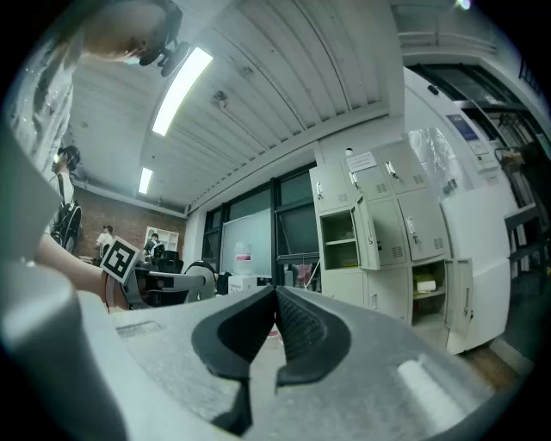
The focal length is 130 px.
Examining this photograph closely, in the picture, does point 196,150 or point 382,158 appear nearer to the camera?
point 382,158

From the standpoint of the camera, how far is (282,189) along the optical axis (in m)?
2.501

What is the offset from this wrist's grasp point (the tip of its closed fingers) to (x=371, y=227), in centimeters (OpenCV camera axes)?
(50.1, -1.6, 48.7)

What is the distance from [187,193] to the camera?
3303 millimetres

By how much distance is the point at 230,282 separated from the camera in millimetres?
1642

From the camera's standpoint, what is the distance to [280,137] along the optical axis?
6.343 feet

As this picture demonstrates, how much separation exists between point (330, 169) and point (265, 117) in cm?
130.6

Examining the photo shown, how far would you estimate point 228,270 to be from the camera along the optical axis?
2.702m

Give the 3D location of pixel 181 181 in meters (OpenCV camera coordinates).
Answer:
(-2.381, -0.984, 2.753)

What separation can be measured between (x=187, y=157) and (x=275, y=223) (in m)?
2.139

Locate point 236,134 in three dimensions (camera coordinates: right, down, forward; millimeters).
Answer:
(-647, -1377, 1818)

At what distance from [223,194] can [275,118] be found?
207.3cm

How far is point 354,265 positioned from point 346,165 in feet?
2.786

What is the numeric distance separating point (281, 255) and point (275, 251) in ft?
0.404

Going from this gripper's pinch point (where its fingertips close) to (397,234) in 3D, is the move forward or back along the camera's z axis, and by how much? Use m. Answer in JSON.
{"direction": "forward", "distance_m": 0.551}

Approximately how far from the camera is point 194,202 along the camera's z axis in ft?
12.619

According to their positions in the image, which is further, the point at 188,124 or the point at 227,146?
the point at 227,146

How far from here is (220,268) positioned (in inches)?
111.73

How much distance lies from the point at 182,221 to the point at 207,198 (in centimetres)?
162.5

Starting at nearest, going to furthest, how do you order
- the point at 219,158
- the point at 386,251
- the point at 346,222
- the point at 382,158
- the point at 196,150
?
1. the point at 386,251
2. the point at 382,158
3. the point at 346,222
4. the point at 196,150
5. the point at 219,158

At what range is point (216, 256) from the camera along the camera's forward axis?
3.155 m

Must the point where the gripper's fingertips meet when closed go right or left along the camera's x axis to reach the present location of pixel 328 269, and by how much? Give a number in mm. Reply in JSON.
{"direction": "right", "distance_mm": 417}

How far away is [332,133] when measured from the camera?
5.370 feet

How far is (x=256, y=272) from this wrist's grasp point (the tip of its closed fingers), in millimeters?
2321

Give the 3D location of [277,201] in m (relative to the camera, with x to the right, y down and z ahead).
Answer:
(0.016, -0.343, 2.364)

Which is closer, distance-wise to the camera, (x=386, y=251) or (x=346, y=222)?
(x=386, y=251)

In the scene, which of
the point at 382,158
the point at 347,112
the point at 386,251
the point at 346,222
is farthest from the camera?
the point at 347,112
